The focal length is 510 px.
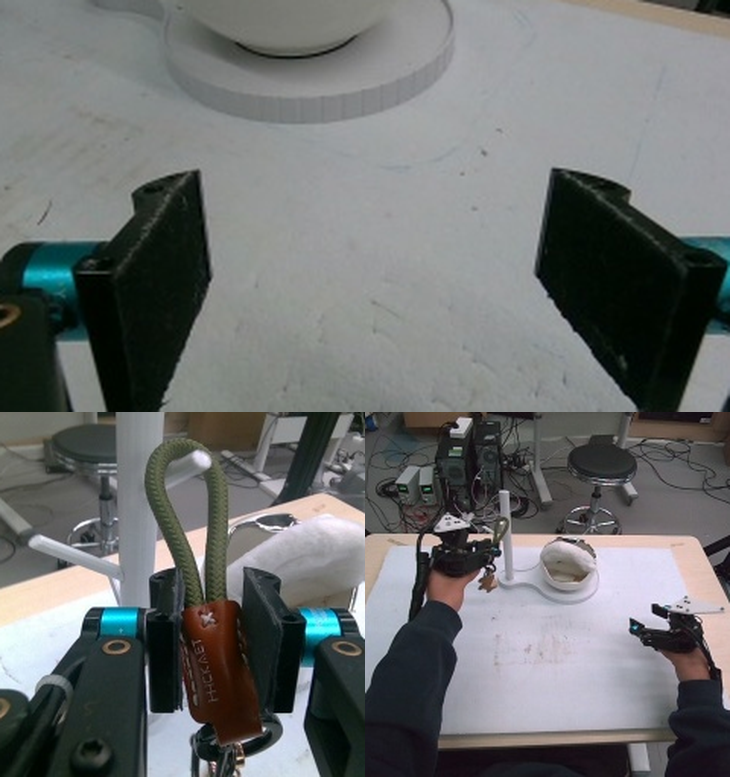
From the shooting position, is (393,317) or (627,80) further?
(627,80)

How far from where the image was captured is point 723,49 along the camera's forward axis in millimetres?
298

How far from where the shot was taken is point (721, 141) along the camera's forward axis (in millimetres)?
240

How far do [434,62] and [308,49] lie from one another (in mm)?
65

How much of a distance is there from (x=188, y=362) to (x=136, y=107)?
6.03 inches

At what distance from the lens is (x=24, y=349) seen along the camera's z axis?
5.9 cm

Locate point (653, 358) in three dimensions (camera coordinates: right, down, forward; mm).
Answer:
(45, 24, 81)

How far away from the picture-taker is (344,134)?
24.2 centimetres

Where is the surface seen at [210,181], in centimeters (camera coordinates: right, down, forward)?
(-6.7, -1.1, 21.7)

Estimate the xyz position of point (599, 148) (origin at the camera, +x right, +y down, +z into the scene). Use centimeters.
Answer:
(10.4, -2.5, 23.6)

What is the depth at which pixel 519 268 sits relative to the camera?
188mm

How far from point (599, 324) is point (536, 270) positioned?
0.033m

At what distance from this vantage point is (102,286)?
0.228 ft

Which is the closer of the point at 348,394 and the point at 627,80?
the point at 348,394

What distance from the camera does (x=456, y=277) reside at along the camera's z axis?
0.184 metres

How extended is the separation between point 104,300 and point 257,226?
0.426ft

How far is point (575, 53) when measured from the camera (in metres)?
0.295

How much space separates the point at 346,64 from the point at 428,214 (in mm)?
99

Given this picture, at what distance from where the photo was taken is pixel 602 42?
303mm

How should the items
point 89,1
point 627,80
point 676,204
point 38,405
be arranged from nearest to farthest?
point 38,405 < point 676,204 < point 627,80 < point 89,1

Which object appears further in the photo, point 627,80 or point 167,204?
point 627,80

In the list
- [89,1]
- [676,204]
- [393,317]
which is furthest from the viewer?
[89,1]

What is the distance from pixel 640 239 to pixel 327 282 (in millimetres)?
115
